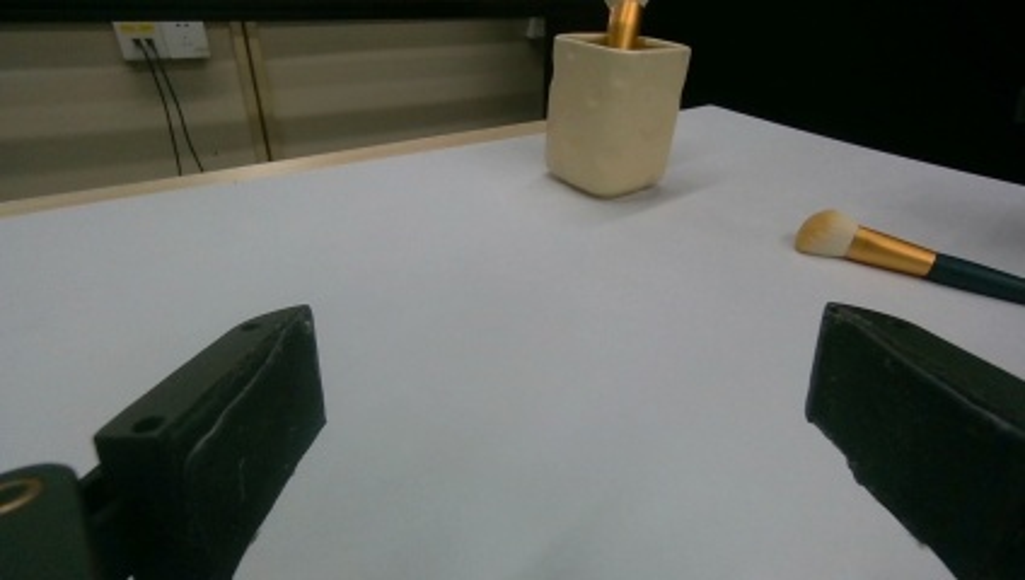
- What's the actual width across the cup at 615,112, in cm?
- Roughly 9 centimeters.
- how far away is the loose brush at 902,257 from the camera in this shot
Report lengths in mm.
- The depth is 329 millimeters.
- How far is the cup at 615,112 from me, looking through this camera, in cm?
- Approximately 37 centimeters.
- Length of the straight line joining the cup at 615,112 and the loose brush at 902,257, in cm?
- Looks like 21 centimeters.
